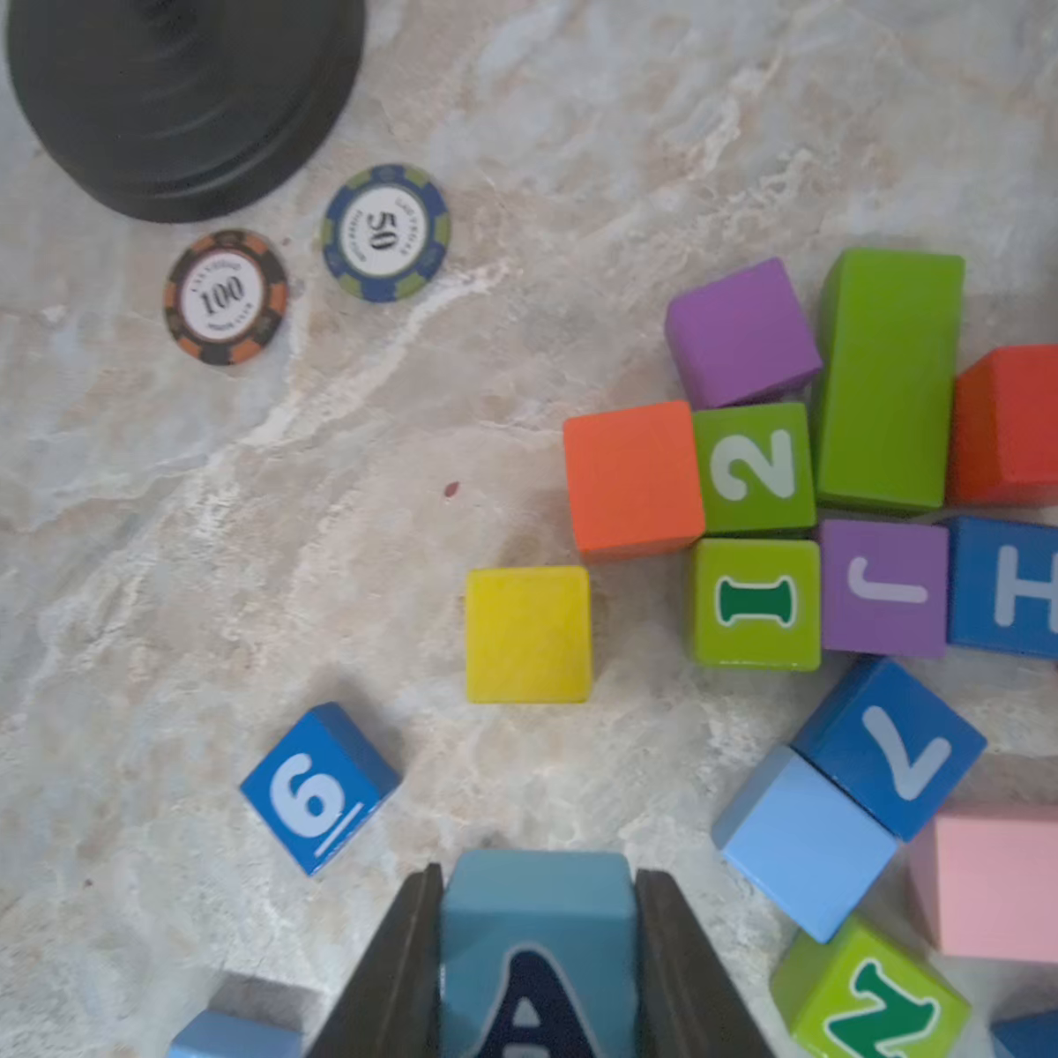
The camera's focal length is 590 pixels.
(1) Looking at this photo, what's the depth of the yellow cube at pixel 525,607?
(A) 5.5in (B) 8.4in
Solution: (A) 5.5in
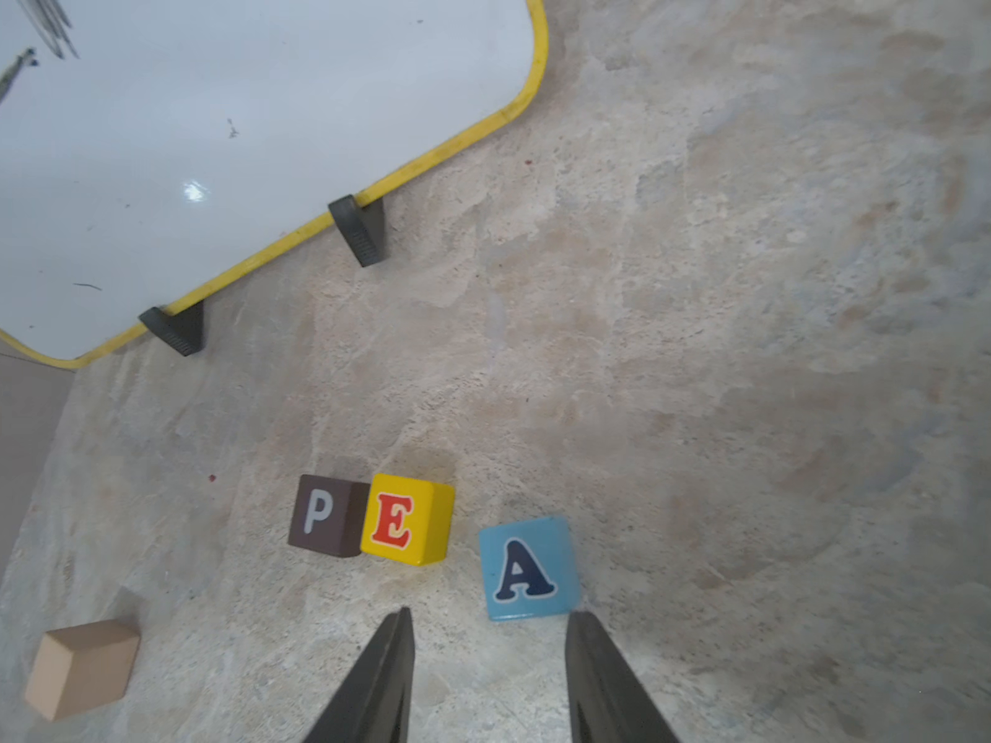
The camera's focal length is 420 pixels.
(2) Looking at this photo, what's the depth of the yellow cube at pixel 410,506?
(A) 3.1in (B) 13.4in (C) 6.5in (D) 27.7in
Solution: (C) 6.5in
